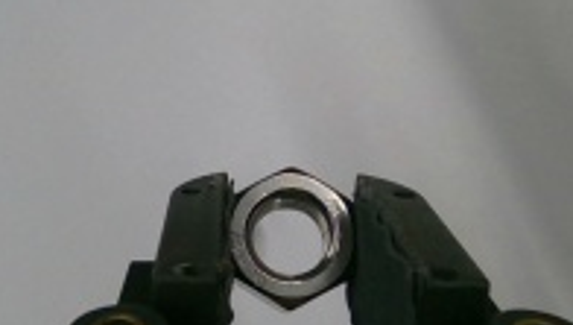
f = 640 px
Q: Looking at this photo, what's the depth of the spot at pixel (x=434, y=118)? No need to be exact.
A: 0.21 metres.
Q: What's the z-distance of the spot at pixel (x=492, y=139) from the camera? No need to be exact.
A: 0.21 metres.
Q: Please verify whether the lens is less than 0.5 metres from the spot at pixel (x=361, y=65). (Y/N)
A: Y.
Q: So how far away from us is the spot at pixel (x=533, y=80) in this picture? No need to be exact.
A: 0.21 metres.
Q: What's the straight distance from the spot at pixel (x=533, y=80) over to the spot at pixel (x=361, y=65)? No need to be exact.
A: 0.06 metres.
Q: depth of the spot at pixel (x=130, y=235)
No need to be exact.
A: 0.21 metres.
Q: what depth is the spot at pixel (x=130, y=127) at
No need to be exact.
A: 0.22 metres.
